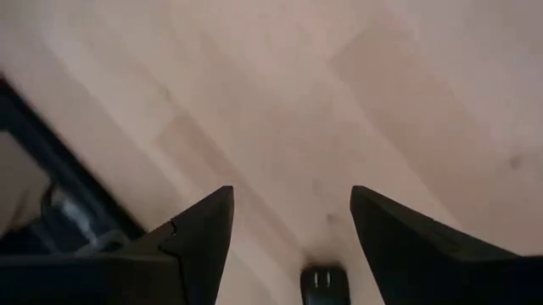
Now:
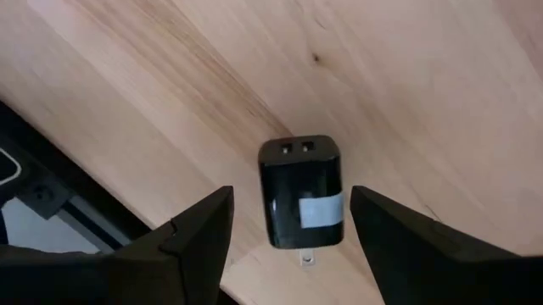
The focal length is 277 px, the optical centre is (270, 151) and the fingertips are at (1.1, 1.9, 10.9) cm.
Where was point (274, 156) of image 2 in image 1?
[310, 288]
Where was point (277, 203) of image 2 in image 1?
out of view
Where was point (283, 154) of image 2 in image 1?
[315, 288]
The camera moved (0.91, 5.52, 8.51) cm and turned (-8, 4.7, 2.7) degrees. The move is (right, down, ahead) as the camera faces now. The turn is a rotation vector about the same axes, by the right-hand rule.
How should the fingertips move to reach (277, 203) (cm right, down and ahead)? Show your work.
Same point in image 1: out of view, so can't triangulate
Depth by eye ≈ 10.7 cm
Right of the camera = (x − centre x) × depth / focal length = (277 − 270) × 10.7 / 277 = 0.3 cm
Down from the camera = (y − centre y) × depth / focal length = (203 − 151) × 10.7 / 277 = 2.0 cm
From the fingertips = (right, down, depth) − fingertips = (0.3, 2.0, 10.7) − (1.1, 1.9, 10.9) = (-0.8, 0.1, -0.2) cm
Between the fingers? yes
